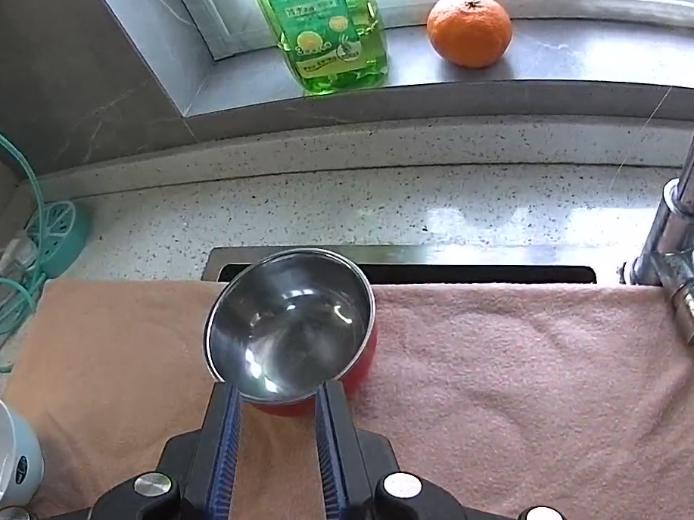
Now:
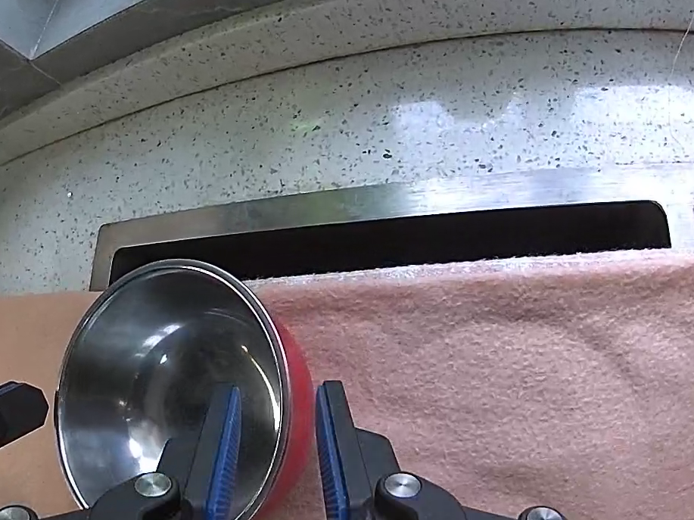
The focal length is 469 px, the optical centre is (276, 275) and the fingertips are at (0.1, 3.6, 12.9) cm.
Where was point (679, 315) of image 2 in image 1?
[592, 316]
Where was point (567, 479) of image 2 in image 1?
[521, 401]
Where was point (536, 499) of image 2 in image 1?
[503, 412]
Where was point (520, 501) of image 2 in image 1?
[492, 413]
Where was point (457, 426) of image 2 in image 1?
[455, 367]
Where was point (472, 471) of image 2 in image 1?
[464, 392]
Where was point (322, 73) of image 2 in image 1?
[389, 174]
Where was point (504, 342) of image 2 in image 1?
[485, 324]
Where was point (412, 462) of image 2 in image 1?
[427, 386]
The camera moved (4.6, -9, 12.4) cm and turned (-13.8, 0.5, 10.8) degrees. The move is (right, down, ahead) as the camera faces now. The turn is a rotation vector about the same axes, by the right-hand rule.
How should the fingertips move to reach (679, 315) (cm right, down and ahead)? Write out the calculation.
Match in image 1: (592, 316)
Lens distortion: too large to triangulate
Depth by eye ≈ 13.1 cm
Right of the camera ≈ 15.6 cm
Down from the camera ≈ 1.6 cm
Offset = (right, down, depth) - fingertips = (15.6, 1.6, 13.1) - (0.1, 3.6, 12.9) = (15.5, -2.0, 0.2) cm
Is that point where the fingertips would close? no
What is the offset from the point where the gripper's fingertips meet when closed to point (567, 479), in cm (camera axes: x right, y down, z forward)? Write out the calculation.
Match in image 1: (521, 401)
Lens distortion: too large to triangulate
Depth by eye ≈ 13.7 cm
Right of the camera ≈ 10.7 cm
Down from the camera ≈ 7.6 cm
Offset = (right, down, depth) - fingertips = (10.7, 7.6, 13.7) - (0.1, 3.6, 12.9) = (10.6, 4.0, 0.8) cm
Is that point where the fingertips would close? no
